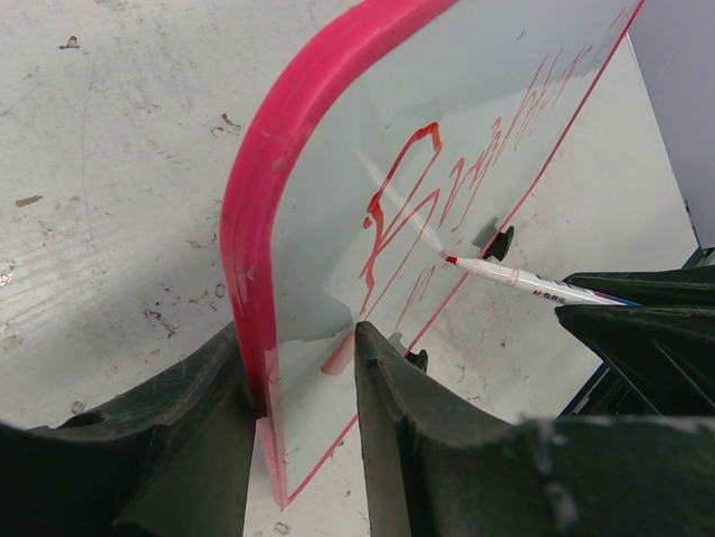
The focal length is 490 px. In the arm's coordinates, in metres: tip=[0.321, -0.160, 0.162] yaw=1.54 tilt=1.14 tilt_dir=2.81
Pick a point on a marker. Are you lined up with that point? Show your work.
Marker: pixel (542, 288)
Going straight down, the gripper lands at: (304, 329)
Gap right in the image ≈ 0.131 m
Gap up in the image ≈ 0.023 m
Image right, in the arm's axes = (cos(yaw), sin(yaw)) = (cos(1.54), sin(1.54)) = (0.031, 1.000)
Image up, in the arm's axes = (-sin(yaw), cos(yaw)) = (-1.000, 0.031)
Move = gap right · image right + gap up · image up = 0.131 · (0.031, 1.000) + 0.023 · (-1.000, 0.031) = (-0.019, 0.132) m
Goal = tip + move = (0.321, -0.160) + (-0.019, 0.132) = (0.302, -0.028) m
Length of the move = √((-0.019)² + 0.132²) = 0.133 m
Lined up (within 0.02 m)? 0.133 ≥ 0.02, so no
